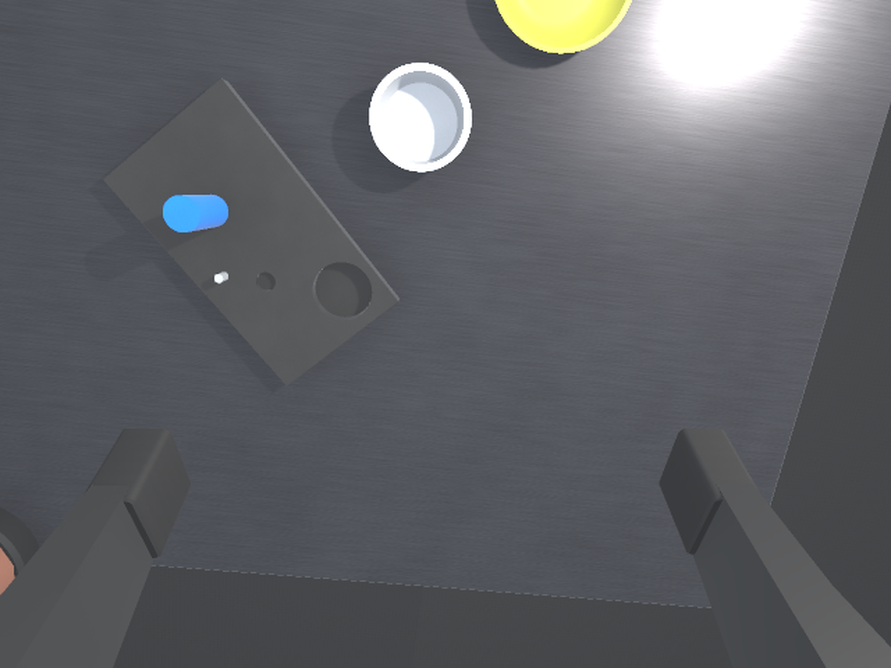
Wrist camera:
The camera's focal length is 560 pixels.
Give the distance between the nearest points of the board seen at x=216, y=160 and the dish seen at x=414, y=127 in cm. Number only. 4.9
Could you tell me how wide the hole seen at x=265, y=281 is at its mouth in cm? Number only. 1.2
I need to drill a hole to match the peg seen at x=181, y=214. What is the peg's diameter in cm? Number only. 1.9
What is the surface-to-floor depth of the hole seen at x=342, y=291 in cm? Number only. 1.0
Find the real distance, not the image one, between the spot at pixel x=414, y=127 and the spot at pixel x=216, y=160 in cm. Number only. 11.9
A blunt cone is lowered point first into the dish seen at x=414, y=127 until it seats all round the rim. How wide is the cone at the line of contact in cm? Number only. 5.0
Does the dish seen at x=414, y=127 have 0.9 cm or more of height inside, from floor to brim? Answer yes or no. yes
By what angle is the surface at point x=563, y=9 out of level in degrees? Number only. 0
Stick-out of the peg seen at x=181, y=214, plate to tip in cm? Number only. 4.4
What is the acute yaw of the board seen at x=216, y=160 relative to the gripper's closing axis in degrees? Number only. 52
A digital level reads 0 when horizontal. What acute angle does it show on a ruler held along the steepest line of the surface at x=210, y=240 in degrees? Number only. 0
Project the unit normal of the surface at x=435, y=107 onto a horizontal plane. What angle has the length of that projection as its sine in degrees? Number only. 0
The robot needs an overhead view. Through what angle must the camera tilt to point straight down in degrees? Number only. 15
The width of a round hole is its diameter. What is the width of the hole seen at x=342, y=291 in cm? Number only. 3.7
